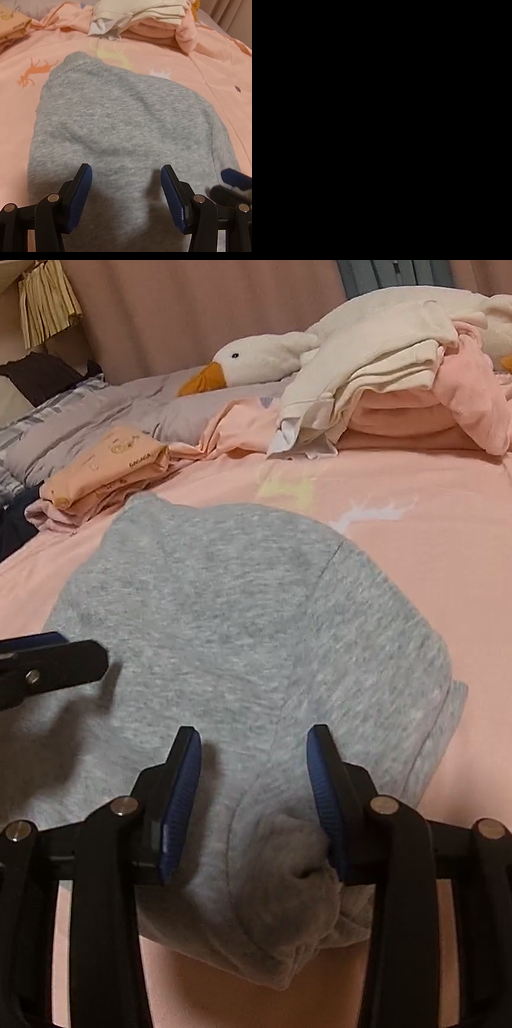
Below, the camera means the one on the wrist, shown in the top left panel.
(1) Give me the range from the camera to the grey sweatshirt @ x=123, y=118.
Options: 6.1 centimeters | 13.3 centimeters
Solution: 13.3 centimeters
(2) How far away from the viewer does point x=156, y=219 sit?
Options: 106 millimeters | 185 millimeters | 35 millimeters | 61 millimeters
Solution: 106 millimeters
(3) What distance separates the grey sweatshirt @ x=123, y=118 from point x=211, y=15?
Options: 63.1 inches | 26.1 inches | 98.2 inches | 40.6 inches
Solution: 63.1 inches
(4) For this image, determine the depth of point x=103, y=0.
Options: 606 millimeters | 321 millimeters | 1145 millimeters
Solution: 321 millimeters
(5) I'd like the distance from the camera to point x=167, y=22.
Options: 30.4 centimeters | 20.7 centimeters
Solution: 30.4 centimeters
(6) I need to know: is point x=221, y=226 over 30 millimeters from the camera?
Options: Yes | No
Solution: Yes
